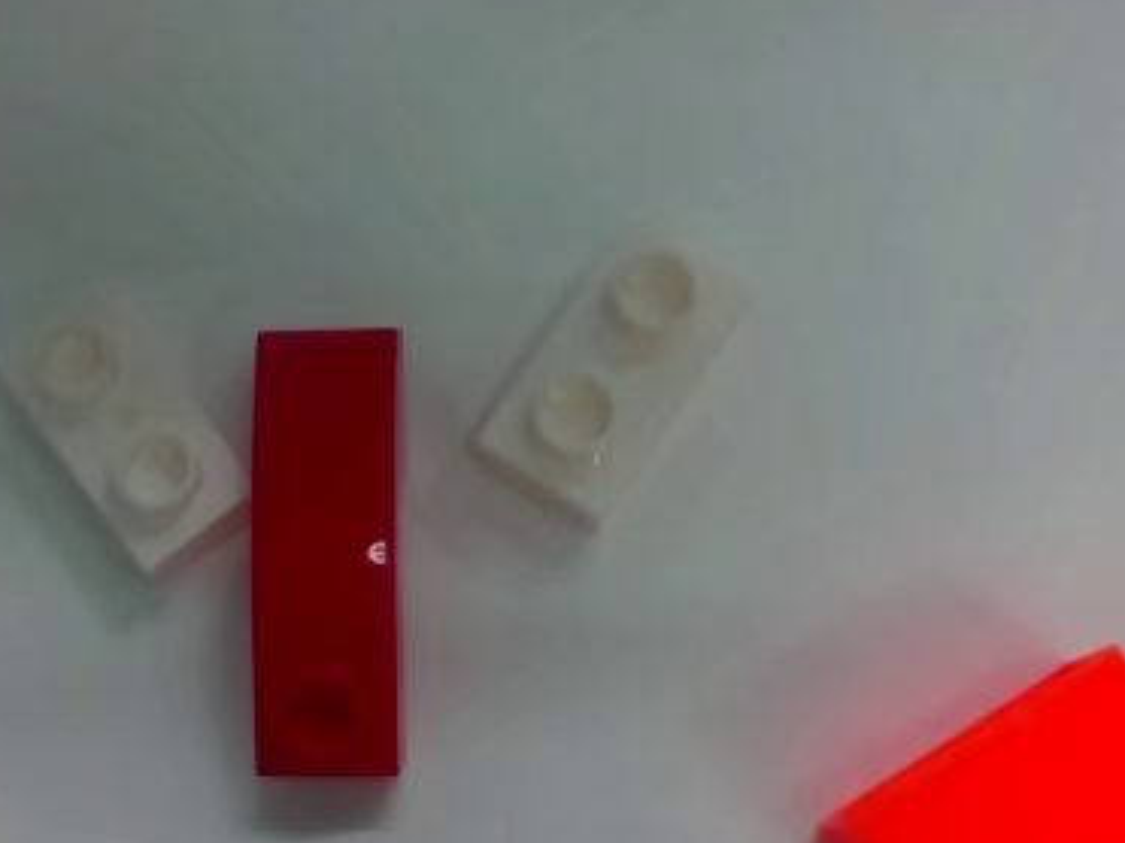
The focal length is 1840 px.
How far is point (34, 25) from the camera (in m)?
0.224
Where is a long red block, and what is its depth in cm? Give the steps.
Location: (325, 383)
Edge pixels: (325, 332), (325, 774)
Size in pixels = 774 - 332 = 442 px
Actual size: about 4.7 cm
Distance = focal length * actual size / size in pixels = 1840 * 4.7 / 442 = 19.6 cm
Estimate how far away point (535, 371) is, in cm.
20.4
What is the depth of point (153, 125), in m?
0.219
